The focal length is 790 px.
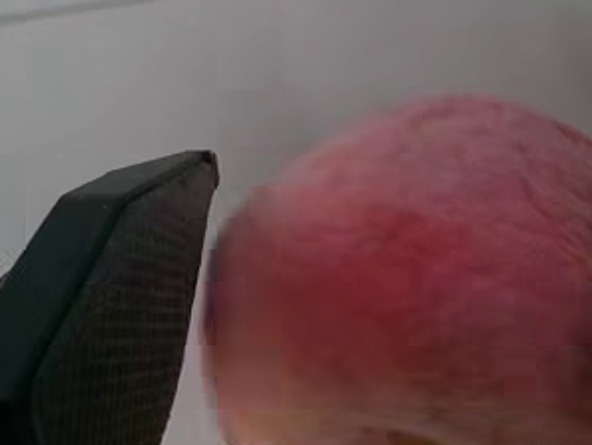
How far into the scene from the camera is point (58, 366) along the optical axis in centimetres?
6.7

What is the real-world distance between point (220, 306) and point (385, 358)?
0.021 meters

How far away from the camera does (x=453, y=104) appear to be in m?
0.102

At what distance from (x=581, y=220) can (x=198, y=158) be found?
1.79 inches

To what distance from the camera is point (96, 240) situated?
0.240ft

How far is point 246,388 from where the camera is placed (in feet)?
0.307

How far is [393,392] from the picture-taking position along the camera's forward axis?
86 millimetres

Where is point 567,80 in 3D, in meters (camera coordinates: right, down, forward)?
(0.057, -0.029, 0.158)

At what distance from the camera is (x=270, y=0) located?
178 millimetres

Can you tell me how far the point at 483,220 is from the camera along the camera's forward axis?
3.42 inches

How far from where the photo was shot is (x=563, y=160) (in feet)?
0.310

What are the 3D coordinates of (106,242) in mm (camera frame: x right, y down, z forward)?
(-16, 2, 73)

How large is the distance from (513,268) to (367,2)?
0.106 meters

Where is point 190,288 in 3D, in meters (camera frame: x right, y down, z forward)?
(-0.011, 0.007, 0.091)

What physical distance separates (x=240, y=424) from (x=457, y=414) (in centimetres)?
2.7

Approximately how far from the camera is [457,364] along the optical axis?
83mm

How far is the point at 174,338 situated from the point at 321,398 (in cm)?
1.7
